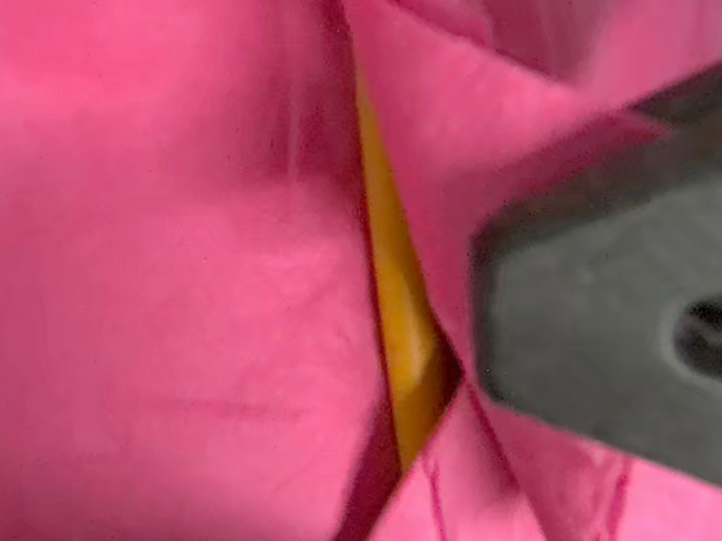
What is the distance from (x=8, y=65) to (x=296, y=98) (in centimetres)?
2.9

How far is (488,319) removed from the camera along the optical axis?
0.190 feet

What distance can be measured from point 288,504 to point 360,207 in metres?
0.036

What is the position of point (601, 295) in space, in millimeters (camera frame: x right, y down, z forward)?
(19, 2, 55)

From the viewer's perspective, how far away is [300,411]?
87mm

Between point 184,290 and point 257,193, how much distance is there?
0.013 metres

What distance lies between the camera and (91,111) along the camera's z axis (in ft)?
0.221

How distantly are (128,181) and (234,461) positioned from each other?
33 mm

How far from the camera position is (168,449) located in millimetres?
79

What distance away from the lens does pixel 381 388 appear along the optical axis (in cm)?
9.3

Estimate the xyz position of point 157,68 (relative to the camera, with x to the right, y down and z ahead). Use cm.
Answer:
(-2.0, -1.9, 6.9)

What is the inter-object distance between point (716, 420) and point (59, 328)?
0.061m

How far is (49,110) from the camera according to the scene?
66 millimetres

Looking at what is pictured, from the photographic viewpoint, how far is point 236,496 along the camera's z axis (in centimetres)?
8.4

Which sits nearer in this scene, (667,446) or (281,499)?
(667,446)

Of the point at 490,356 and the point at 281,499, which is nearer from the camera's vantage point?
the point at 490,356

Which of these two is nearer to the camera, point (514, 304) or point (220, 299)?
point (514, 304)

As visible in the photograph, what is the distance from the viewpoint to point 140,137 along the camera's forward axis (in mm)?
70

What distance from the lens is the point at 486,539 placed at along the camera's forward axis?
10.6 cm

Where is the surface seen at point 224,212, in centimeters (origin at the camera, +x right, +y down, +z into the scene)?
(-1.5, -0.6, 7.7)
